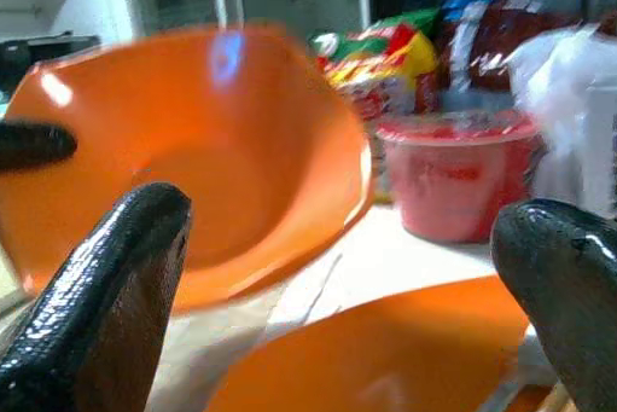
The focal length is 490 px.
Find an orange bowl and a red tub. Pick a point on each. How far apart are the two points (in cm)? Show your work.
Orange bowl: pixel (226, 115), depth ≈ 31.7 cm
Red tub: pixel (459, 166), depth ≈ 34.1 cm
Difference across the image ≈ 16.2 cm
Depth difference = 34.1 - 31.7 = 2.4 cm
Straight-line distance = √(difference across the image² + depth difference²) = √(16.2² + 2.4²) = 16.4 cm
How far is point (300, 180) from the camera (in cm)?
28.7
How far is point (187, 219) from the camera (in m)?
0.094
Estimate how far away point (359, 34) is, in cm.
57.7
